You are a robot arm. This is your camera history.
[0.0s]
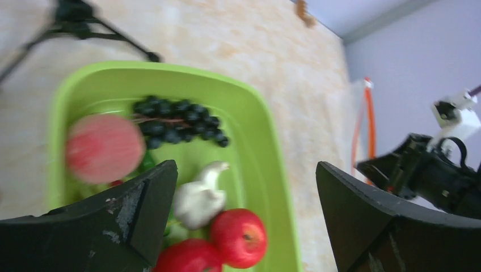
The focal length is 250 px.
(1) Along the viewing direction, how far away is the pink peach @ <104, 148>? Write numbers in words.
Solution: twenty-two centimetres
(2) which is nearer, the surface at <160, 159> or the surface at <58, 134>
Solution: the surface at <58, 134>
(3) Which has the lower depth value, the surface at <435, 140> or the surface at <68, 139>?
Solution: the surface at <68, 139>
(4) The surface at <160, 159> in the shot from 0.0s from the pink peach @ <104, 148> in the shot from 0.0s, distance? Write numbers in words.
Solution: eleven centimetres
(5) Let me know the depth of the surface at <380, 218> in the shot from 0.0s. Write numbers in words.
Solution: eight centimetres
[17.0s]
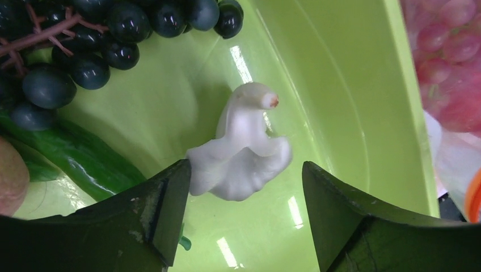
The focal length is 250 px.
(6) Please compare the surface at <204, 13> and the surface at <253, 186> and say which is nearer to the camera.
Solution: the surface at <204, 13>
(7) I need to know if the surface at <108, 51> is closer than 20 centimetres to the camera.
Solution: yep
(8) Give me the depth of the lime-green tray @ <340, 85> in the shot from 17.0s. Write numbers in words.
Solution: seventeen centimetres
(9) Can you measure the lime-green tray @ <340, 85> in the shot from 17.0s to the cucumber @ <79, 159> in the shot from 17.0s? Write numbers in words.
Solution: seventeen centimetres
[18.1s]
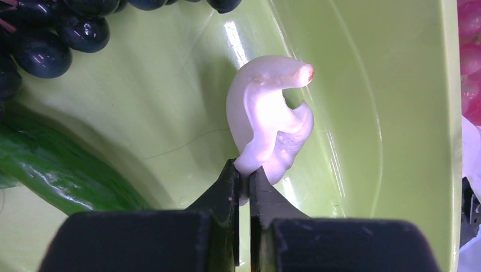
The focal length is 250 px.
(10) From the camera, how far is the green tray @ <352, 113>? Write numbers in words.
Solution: sixteen centimetres
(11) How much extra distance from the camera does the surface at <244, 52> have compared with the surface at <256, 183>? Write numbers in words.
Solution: four centimetres
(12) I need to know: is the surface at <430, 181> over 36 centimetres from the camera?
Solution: nope
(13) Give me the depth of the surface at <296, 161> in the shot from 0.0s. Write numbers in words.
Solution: fifty-two centimetres
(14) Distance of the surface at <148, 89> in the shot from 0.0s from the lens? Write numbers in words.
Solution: twenty-nine centimetres
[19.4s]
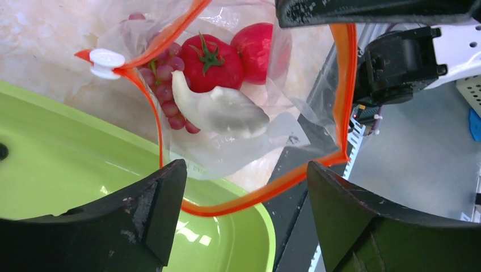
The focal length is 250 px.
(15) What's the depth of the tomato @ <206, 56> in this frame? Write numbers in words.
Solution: twenty-six centimetres
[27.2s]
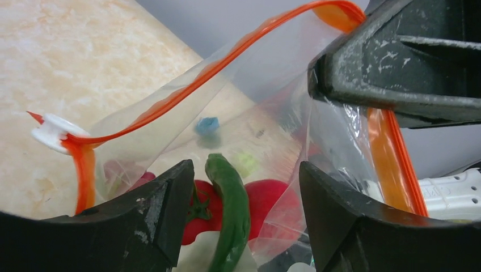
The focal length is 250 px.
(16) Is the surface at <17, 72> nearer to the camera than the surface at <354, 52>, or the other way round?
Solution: the surface at <354, 52>
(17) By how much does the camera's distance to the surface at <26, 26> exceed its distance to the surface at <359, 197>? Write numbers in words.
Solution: thirty centimetres
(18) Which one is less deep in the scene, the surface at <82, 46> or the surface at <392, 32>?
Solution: the surface at <392, 32>
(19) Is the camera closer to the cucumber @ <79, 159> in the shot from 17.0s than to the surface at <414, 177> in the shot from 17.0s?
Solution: yep
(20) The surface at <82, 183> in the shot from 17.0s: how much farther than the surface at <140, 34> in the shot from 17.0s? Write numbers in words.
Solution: two centimetres
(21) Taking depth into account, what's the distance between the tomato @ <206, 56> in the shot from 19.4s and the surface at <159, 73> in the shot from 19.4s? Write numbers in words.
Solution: five centimetres
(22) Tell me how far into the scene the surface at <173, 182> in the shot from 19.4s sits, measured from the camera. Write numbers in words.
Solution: thirteen centimetres
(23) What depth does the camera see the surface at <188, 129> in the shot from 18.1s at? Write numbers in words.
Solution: fifteen centimetres
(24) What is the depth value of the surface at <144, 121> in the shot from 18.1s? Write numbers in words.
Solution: fourteen centimetres
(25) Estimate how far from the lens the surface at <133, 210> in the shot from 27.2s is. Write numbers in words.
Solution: seven centimetres
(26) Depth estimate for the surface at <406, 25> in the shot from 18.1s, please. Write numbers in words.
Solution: ten centimetres
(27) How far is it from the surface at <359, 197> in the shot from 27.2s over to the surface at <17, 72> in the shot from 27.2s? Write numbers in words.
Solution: forty-five centimetres
